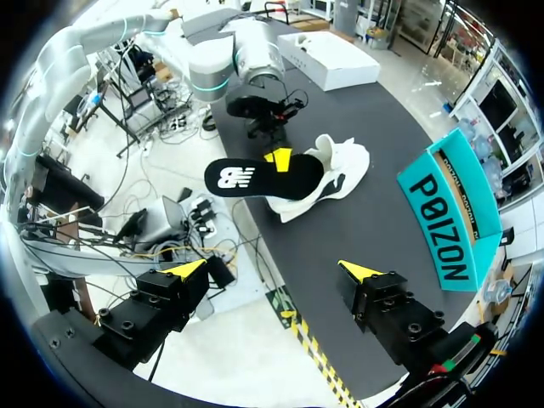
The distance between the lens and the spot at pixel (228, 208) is 44.1 inches.
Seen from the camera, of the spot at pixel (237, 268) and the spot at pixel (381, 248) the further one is the spot at pixel (237, 268).
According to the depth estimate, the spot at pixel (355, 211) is 16.3 inches from the camera.
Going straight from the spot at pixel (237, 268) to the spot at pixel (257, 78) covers 39.0 inches.
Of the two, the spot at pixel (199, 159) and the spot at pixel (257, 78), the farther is the spot at pixel (199, 159).
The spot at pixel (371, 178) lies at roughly 17.2 inches from the camera.
